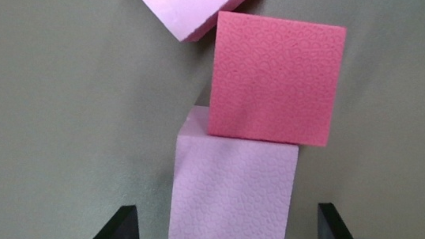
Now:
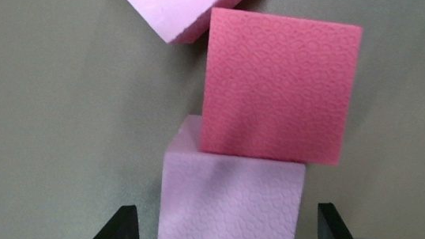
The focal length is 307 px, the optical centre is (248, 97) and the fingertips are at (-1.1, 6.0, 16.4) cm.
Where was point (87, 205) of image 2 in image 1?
[100, 188]
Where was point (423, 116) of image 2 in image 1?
[404, 106]
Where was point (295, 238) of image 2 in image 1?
[290, 210]
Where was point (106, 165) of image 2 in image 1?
[118, 151]
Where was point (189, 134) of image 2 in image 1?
[197, 121]
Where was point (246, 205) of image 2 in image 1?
[248, 181]
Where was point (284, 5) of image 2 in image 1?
[280, 7]
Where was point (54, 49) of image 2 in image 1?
[71, 46]
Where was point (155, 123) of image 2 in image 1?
[163, 114]
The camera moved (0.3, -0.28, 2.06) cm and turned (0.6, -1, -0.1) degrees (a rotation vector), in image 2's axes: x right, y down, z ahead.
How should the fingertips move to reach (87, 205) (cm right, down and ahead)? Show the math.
Same point in image 1: (100, 188)
Lens distortion: small
Corrected for the turn = (100, 188) rotated by (-0.6, 1, 0.1) degrees = (106, 190)
Parallax in x = 106 - 87 = 19 px
Pixels from centre = 106 - 248 = -142 px
Depth = (focal length · move right - pixels from centre · move ahead) / parallax = (307 · 0.3 - (-142) · 2.06) / 19 = (92.1 - (-292.52)) / 19 = 384.62 / 19 = 20.2 cm
Right of the camera ≈ -10.7 cm
Down from the camera ≈ 7.2 cm
Offset = (right, down, depth) - fingertips = (-10.7, 7.2, 20.2) - (-1.1, 6.0, 16.4) = (-9.6, 1.2, 3.8) cm
Between the fingers? no
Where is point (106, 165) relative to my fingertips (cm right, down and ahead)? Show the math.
Same point in image 1: (118, 151)
Lens distortion: small
Corrected for the turn = (118, 151) rotated by (-0.6, 1, 0.1) degrees = (124, 154)
Parallax in x = 124 - 106 = 18 px
Pixels from centre = 124 - 248 = -124 px
Depth = (focal length · move right - pixels from centre · move ahead) / parallax = (307 · 0.3 - (-124) · 2.06) / 18 = (92.1 - (-255.44)) / 18 = 347.54 / 18 = 19.3 cm
Right of the camera = (x - centre x) · depth / focal length = (106 - 248) · 19.3 / 307 = -8.9 cm
Down from the camera = (y - centre y) · depth / focal length = (165 - 97) · 19.3 / 307 = 4.3 cm
Offset = (right, down, depth) - fingertips = (-8.9, 4.3, 19.3) - (-1.1, 6.0, 16.4) = (-7.8, -1.7, 2.9) cm
Between the fingers? no
